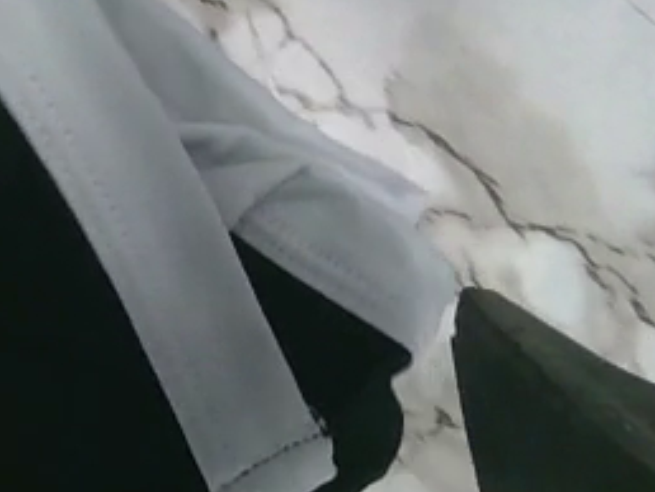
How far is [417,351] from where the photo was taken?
0.18 metres

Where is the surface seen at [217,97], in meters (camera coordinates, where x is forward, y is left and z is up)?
(0.161, 0.018, 0.024)

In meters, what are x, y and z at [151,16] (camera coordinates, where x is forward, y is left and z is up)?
(0.154, 0.028, 0.036)

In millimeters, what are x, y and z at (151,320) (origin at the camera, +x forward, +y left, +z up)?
(148, 27, -11)

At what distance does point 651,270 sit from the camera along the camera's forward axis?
0.21 m

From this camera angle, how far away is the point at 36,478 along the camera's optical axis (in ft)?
0.50

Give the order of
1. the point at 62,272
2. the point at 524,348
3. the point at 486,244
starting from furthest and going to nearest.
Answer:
the point at 486,244, the point at 62,272, the point at 524,348

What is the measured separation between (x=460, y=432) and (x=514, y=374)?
84mm

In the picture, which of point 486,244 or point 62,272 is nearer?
point 62,272

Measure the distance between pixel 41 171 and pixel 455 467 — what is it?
108 millimetres

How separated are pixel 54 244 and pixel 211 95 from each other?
0.04 metres

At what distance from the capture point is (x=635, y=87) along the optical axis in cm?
19.7

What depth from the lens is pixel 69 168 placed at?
140 mm

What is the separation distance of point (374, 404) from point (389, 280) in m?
0.02

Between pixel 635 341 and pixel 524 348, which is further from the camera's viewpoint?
pixel 635 341

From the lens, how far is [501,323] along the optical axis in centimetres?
13.1

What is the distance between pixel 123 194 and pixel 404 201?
0.06 metres

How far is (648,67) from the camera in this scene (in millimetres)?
197

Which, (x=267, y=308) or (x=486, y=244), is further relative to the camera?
(x=486, y=244)

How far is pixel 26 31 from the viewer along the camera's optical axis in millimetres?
135

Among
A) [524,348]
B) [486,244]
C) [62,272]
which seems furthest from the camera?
[486,244]

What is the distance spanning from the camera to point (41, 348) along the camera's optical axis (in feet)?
0.49
